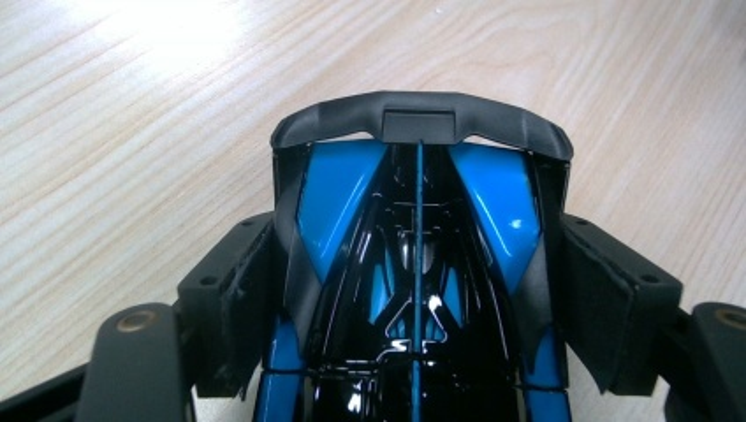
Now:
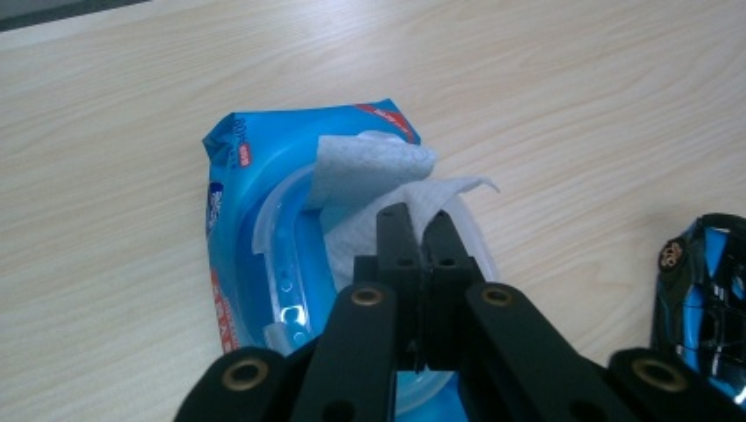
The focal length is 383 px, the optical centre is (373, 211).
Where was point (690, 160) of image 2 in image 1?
[382, 22]
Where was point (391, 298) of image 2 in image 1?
on the gripper
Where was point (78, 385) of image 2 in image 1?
out of view
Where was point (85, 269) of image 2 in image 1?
out of view
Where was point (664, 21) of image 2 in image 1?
out of view
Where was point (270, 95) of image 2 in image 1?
out of view
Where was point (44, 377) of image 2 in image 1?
out of view
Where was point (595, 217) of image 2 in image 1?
[179, 206]
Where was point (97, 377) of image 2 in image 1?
out of view
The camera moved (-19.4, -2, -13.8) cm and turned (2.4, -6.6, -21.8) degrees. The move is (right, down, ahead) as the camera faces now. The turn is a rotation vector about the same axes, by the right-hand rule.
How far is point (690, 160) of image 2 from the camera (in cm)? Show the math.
Match in image 1: (382, 22)
Lens distortion: small
Corrected for the turn = (382, 22) rotated by (-2.4, 6.6, 21.8) degrees = (492, 63)
Disparity in x = 492 - 690 = -198 px
Pixels from centre = 492 - 373 = 119 px
Depth = (focal length * move right - pixels from centre * move ahead) / disparity = (383 * (-19.4) - 119 * (-13.8)) / (-198) = (-7430.2 - (-1642.2)) / (-198) = -5788 / (-198) = 29.2 cm
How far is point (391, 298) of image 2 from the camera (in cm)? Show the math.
Match in image 1: it moves with the camera, so can't triangulate
Depth ~ 7.2 cm
